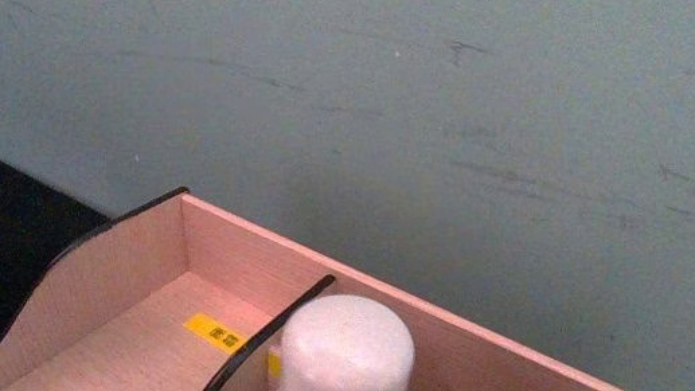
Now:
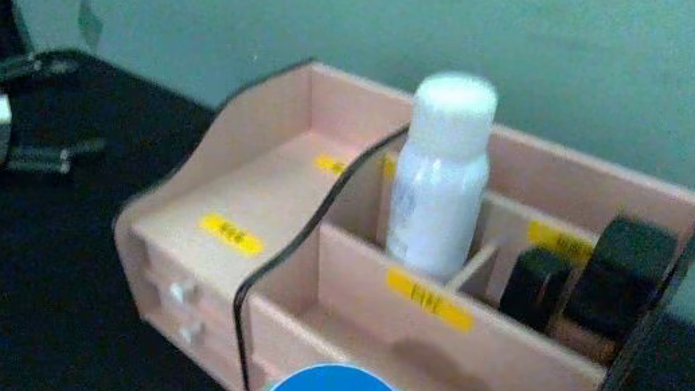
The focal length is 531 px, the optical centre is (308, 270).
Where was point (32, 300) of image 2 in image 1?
out of view
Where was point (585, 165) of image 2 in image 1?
[543, 368]
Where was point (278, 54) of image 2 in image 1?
[162, 158]
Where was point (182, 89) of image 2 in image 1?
[59, 186]
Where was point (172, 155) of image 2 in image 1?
[34, 278]
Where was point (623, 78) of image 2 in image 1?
[573, 220]
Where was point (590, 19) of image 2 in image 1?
[529, 149]
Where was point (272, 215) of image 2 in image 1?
out of view
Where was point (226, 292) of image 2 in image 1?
out of view
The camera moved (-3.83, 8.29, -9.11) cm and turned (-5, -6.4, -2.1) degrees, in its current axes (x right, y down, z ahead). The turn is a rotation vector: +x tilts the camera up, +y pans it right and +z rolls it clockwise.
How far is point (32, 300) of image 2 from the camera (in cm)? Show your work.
In image 1: out of view, so can't triangulate
Depth ≈ 40.4 cm
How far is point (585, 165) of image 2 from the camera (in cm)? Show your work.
In image 1: (543, 368)
Lens distortion: small
Corrected for the turn = (543, 368) rotated by (5, 6.4, 2.1) degrees = (611, 335)
Disparity in y = 335 − 165 = 170 px
Pixels from centre = 335 − 270 = 65 px
Depth = (focal length × move down − pixels from centre × move ahead) ÷ disparity = (531 × 8.29 − 65 × (-9.11)) ÷ 170 = (4401.99 − (-592.15)) ÷ 170 = 4994.14 ÷ 170 = 29.4 cm
